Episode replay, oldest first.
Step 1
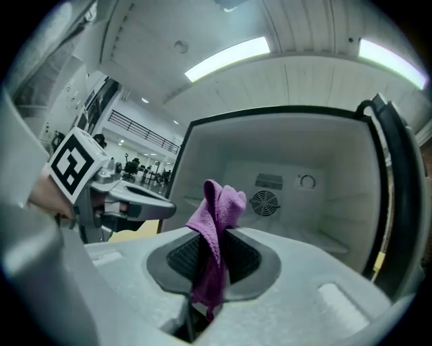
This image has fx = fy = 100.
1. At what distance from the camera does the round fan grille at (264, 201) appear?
30.0 centimetres
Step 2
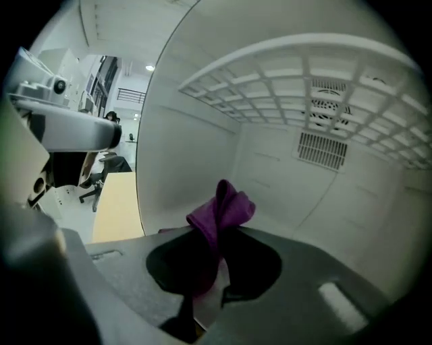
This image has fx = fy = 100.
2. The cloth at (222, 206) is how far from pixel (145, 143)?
12.1 centimetres
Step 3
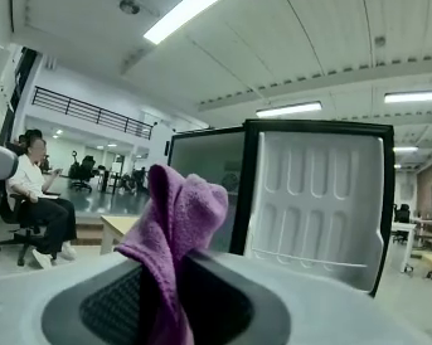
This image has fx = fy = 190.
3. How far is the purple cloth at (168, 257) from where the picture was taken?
8.5 centimetres
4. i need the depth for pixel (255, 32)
194.4 centimetres
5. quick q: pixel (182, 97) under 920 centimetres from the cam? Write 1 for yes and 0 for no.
1
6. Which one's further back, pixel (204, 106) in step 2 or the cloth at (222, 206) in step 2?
pixel (204, 106) in step 2
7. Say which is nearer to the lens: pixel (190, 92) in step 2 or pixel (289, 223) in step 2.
pixel (190, 92) in step 2
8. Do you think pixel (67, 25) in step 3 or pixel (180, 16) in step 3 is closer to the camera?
pixel (180, 16) in step 3
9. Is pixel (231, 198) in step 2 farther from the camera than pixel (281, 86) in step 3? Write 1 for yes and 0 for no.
0
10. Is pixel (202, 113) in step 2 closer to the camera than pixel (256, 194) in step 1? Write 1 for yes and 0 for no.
1
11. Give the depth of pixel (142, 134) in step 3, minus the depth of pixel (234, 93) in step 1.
245.1 centimetres
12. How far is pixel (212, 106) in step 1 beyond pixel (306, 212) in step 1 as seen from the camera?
191.3 centimetres
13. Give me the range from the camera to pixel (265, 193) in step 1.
30.6 centimetres
